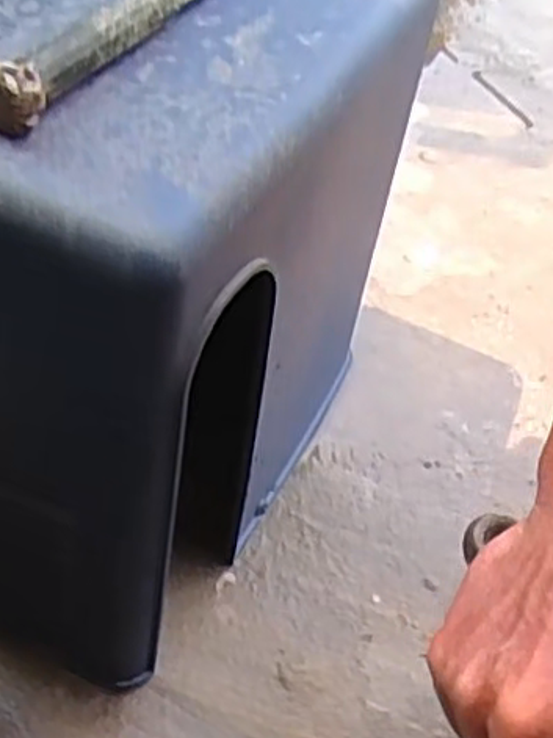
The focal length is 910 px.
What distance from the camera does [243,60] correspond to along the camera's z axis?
0.363m

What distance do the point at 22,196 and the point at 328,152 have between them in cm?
14.3

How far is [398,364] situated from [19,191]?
15.94 inches

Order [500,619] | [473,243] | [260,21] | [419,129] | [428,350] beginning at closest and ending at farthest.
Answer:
[500,619]
[260,21]
[428,350]
[473,243]
[419,129]

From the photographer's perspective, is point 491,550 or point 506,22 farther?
point 506,22

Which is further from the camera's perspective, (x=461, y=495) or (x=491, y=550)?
(x=461, y=495)

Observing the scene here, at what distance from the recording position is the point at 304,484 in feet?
1.911

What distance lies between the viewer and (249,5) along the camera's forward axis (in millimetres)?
389

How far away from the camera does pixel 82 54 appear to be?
1.063 feet

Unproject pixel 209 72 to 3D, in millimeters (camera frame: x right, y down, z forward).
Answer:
(-26, -107, 351)

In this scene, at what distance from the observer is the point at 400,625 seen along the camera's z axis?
20.47 inches

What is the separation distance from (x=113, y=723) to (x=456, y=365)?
1.160 feet

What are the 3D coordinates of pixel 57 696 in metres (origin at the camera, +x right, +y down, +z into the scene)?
(-0.116, 0.173, 0.459)

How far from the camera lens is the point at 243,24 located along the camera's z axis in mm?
379

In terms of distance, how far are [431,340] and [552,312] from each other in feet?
0.315

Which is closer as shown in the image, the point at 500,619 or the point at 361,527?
the point at 500,619

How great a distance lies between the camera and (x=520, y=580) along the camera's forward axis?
261mm

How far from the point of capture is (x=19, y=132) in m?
0.307

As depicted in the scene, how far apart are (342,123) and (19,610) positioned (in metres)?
0.278

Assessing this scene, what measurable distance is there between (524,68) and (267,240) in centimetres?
66.3

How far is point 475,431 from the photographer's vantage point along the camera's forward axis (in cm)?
63.0

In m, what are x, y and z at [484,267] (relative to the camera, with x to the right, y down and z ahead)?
(0.161, -0.076, 0.743)

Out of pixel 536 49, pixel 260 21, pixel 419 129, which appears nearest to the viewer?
pixel 260 21
